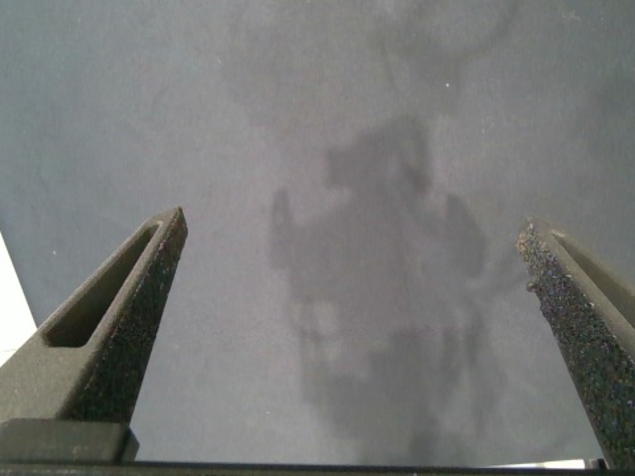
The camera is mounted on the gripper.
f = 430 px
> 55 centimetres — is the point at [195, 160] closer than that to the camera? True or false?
True.
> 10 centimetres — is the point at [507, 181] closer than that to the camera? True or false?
False.
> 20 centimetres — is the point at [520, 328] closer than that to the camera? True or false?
False.
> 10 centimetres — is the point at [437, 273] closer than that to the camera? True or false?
False.
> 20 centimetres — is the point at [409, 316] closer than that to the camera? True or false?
False.
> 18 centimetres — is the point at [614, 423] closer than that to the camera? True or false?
True.
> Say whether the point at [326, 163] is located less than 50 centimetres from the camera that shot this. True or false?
True.
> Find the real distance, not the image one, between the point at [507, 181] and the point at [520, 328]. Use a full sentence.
The straight-line distance between the point at [507, 181] and the point at [520, 328] is 9.5 centimetres.
